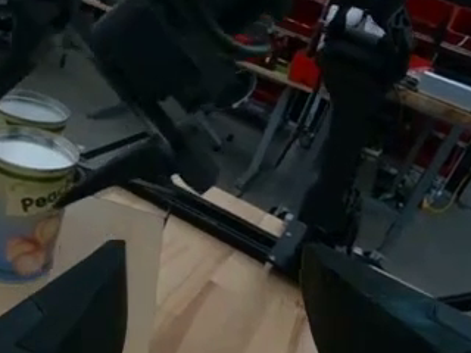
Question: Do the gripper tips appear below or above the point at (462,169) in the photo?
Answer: below

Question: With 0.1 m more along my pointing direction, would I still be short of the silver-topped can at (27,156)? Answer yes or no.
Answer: yes

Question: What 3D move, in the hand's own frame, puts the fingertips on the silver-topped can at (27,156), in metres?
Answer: left: 0.115 m, then down: 0.037 m, then forward: 0.215 m

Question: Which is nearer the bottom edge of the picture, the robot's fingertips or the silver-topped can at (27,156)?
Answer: the robot's fingertips

